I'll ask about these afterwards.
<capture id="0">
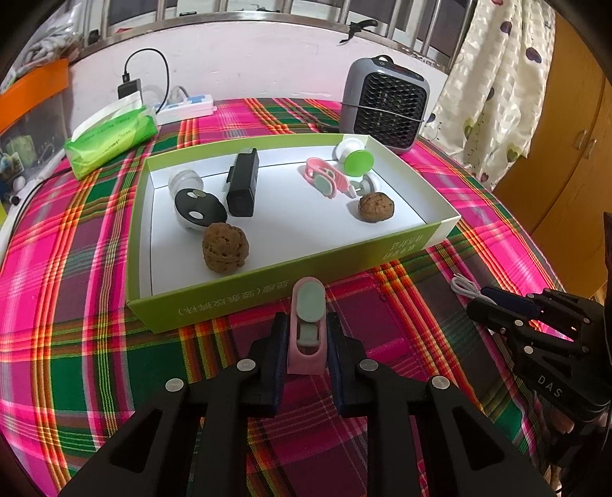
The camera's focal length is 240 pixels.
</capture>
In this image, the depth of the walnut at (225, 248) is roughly 12.2 cm.
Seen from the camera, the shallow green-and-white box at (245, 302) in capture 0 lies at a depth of 12.0 cm.
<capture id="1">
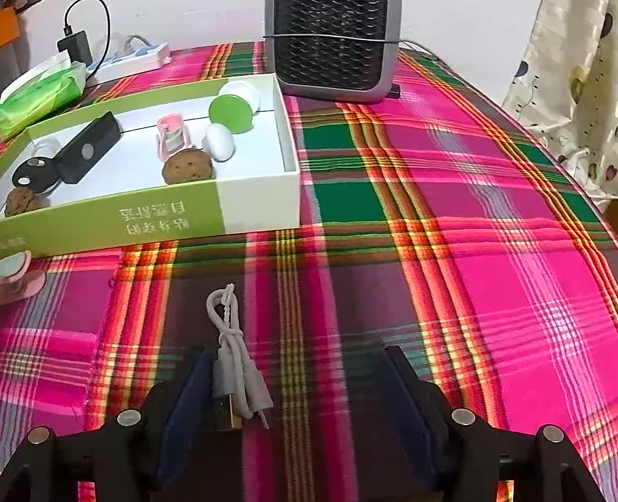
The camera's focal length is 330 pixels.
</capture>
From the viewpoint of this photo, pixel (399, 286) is 14.9 cm away.
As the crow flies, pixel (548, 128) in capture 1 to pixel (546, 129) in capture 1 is 0.6 cm.
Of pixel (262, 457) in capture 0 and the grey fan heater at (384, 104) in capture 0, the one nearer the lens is pixel (262, 457) in capture 0.
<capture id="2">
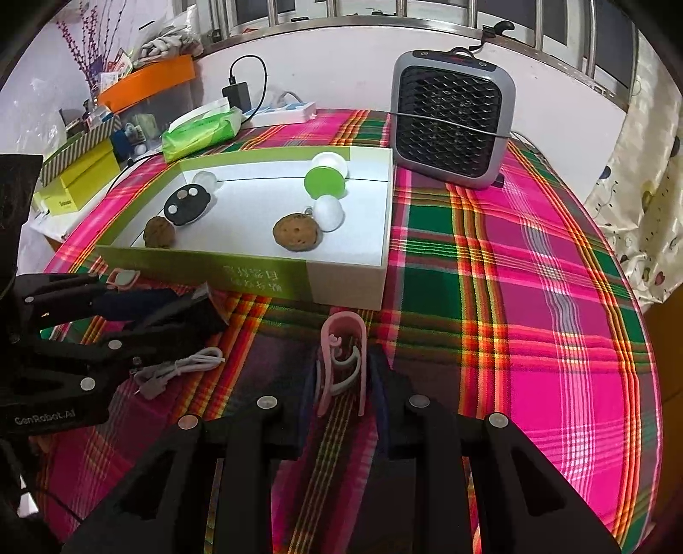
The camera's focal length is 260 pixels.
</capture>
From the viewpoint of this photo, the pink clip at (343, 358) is 12.3 cm away.
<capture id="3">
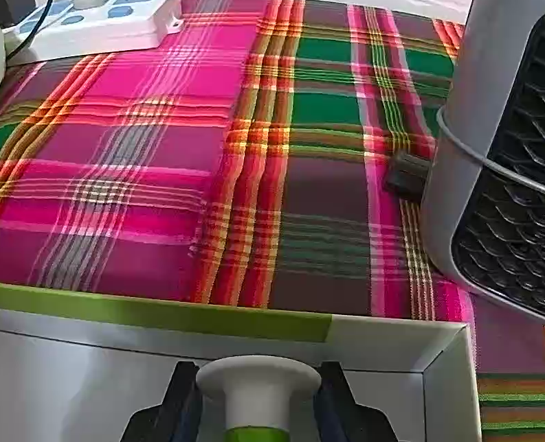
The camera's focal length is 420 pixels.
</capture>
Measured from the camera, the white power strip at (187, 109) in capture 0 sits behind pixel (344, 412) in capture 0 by 23.4 cm.
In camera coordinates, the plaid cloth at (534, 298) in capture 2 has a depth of 14.3 cm.
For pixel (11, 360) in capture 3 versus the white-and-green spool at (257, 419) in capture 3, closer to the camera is the white-and-green spool at (257, 419) in capture 3.
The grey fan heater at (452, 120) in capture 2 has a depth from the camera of 18.2 cm.
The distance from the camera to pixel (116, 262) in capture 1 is 15.2 cm.
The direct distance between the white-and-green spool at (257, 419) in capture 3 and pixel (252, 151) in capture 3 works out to 13.3 cm.
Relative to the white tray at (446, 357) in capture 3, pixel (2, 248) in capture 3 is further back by 5.1 cm.
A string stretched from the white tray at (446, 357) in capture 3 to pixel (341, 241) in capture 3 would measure 6.8 cm.
